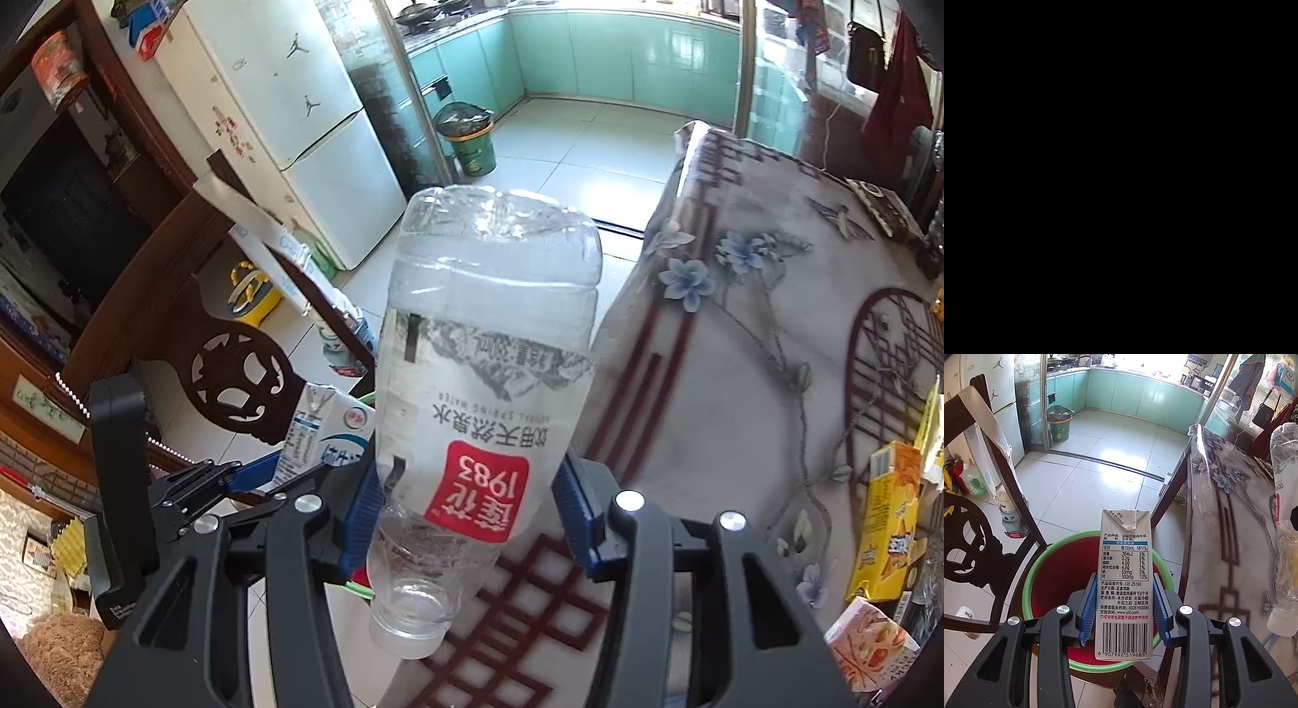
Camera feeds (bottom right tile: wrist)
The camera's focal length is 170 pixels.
Quick sanity check: the pale tiled floor at (1103,449) more than 2000mm out from the camera?
a) No
b) Yes
a) No

What's the depth of pixel (1162,677) in this frame?
a) 166mm
b) 96mm
a) 166mm

Compute the depth of pixel (1228,605) in camera coordinates.
a) 187mm
b) 101mm
c) 347mm
d) 54mm
a) 187mm

Which is nearer to us in this shot, pixel (1180,472) or pixel (998,593)?
a) pixel (1180,472)
b) pixel (998,593)
b) pixel (998,593)

